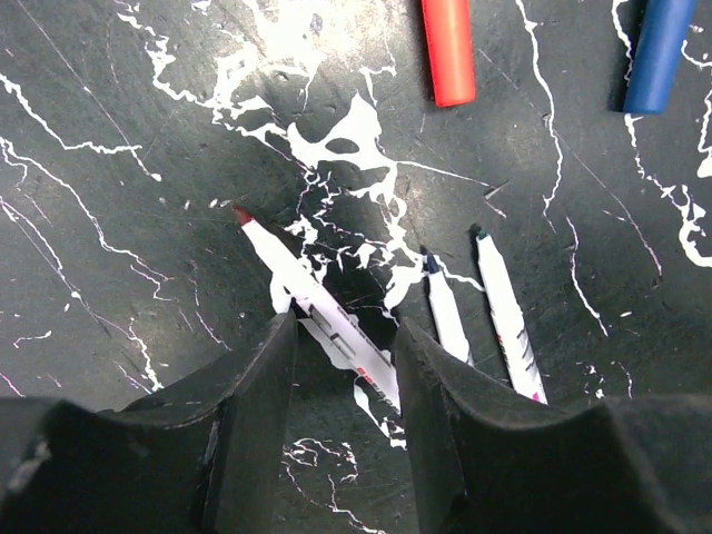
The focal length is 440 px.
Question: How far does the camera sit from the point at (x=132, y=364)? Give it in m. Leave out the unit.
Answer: 0.149

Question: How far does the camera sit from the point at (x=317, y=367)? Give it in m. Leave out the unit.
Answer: 0.157

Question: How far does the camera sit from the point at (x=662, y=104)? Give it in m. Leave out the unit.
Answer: 0.129

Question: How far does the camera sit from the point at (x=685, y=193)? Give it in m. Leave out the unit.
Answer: 0.150

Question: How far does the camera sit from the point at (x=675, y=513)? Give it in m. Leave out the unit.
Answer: 0.029

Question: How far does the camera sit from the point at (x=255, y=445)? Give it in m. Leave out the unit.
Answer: 0.093

